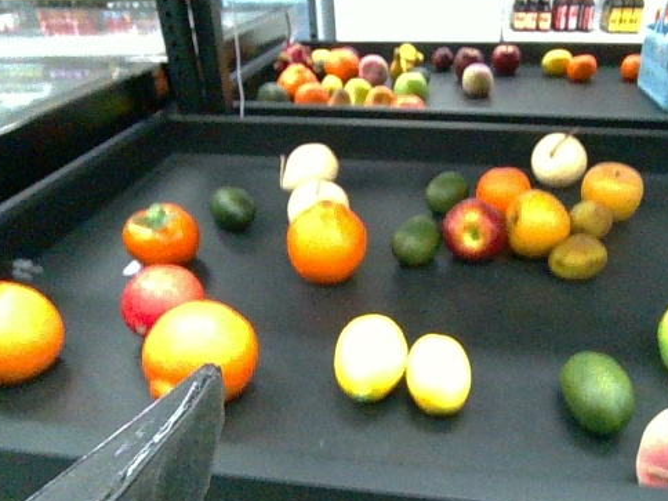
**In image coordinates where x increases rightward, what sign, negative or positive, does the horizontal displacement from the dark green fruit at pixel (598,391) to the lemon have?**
Negative

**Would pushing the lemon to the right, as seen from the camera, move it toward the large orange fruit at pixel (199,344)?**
No

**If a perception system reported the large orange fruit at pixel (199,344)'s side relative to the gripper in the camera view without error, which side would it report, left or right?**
Left

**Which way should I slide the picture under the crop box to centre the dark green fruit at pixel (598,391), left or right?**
Left

